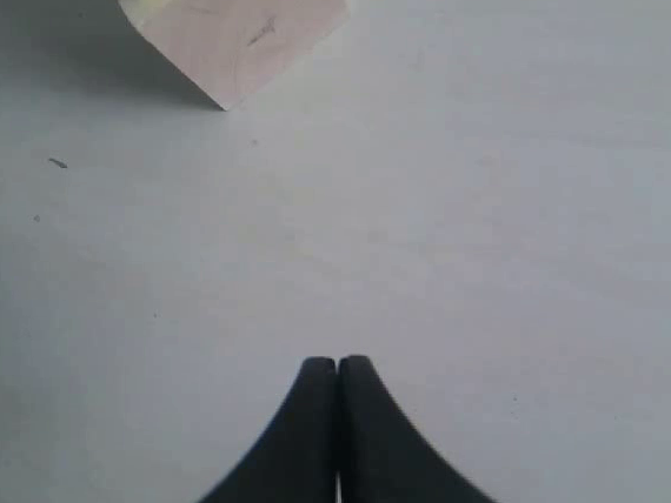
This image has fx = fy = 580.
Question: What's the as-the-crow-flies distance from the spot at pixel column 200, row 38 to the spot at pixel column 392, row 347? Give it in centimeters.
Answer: It comes to 15.3 cm.

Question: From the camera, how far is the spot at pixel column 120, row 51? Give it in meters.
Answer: About 0.317 m from the camera.

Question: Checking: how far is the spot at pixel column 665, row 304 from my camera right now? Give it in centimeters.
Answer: Looks like 22.8 cm.

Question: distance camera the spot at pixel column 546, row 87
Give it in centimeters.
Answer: 25.3 cm.

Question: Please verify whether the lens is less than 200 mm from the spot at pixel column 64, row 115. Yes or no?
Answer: No

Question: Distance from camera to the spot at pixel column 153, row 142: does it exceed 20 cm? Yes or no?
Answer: Yes

